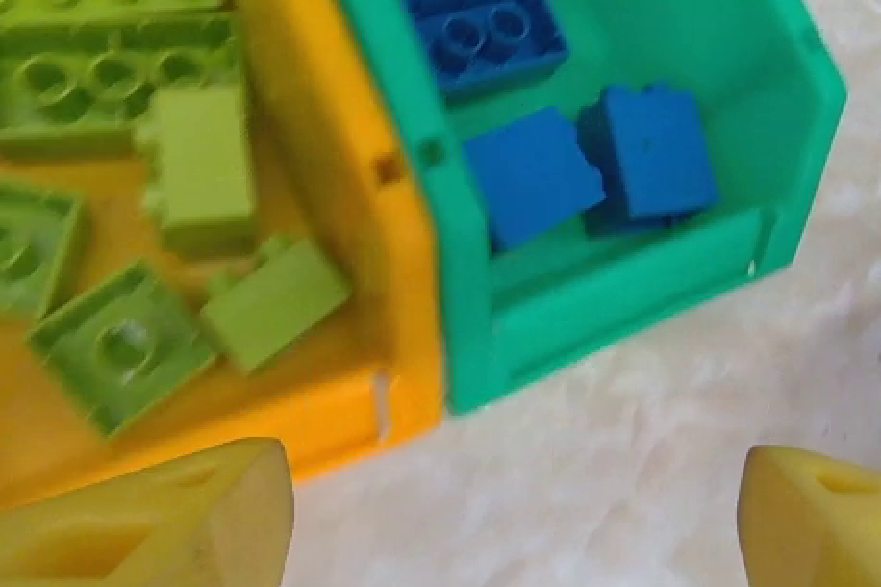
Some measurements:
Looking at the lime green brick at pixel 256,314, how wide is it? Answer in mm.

It measures about 20 mm.

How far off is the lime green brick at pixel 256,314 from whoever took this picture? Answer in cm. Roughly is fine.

Around 18 cm.

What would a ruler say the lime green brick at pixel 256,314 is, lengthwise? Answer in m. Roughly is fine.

Best guess, 0.03 m.

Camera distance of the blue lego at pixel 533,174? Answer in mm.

Estimated at 214 mm.

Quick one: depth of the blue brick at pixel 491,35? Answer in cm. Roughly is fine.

I'd estimate 23 cm.

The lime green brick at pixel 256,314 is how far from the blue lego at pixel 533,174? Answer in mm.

Somewhere around 82 mm.

